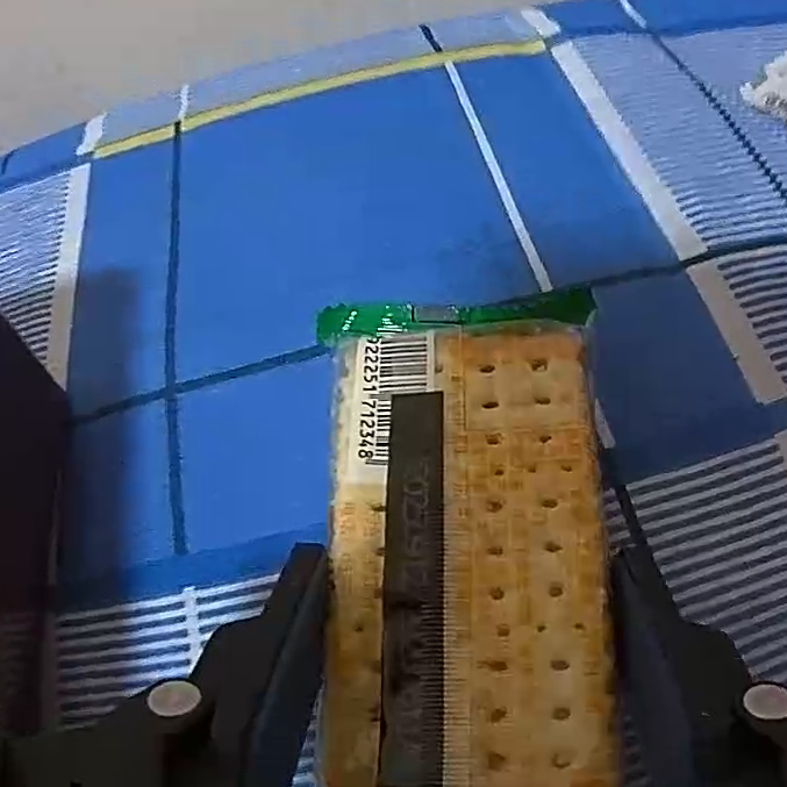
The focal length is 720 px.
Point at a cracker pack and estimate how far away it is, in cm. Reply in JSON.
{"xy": [471, 677], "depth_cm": 10.2}
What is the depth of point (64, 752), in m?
0.068
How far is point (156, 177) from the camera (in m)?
0.210
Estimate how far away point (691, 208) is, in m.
0.186
